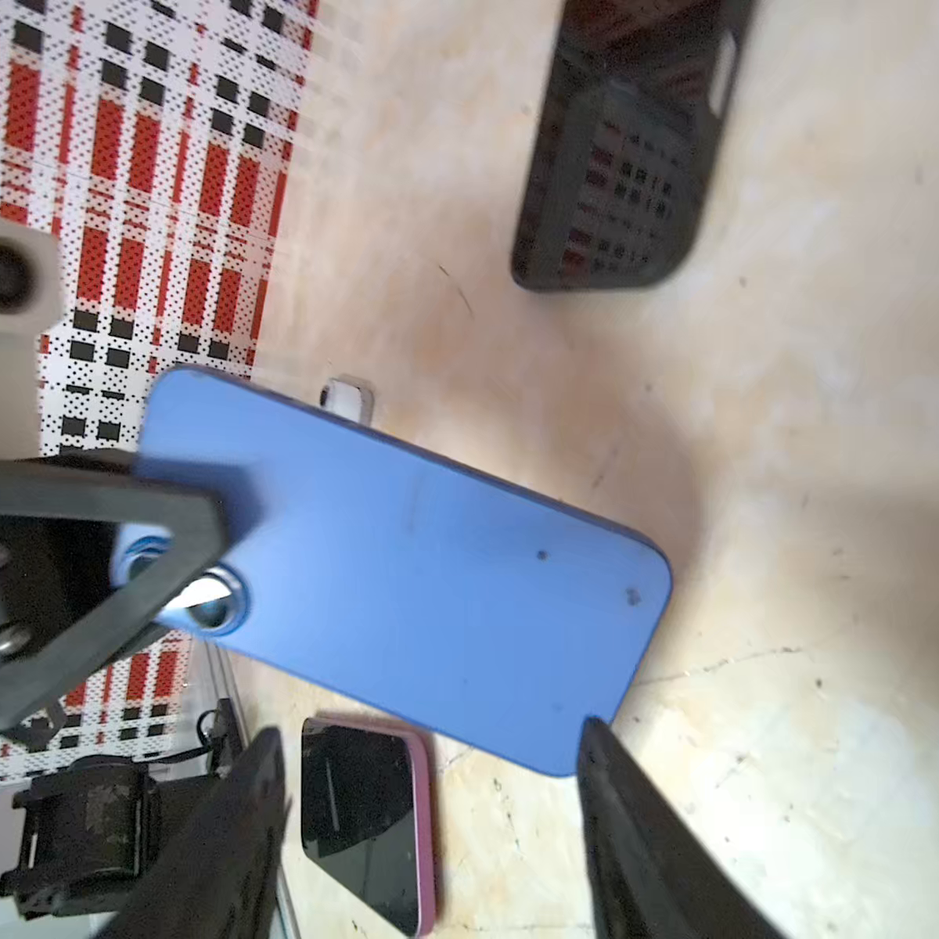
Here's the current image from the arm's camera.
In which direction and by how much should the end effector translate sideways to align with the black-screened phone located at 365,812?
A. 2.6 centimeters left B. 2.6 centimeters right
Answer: A.
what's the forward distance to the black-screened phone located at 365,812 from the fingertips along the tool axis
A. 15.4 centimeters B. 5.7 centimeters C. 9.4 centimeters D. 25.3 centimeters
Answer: C.
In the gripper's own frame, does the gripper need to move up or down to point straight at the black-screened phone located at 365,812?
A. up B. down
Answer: B.
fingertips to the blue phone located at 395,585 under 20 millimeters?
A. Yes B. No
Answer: B.
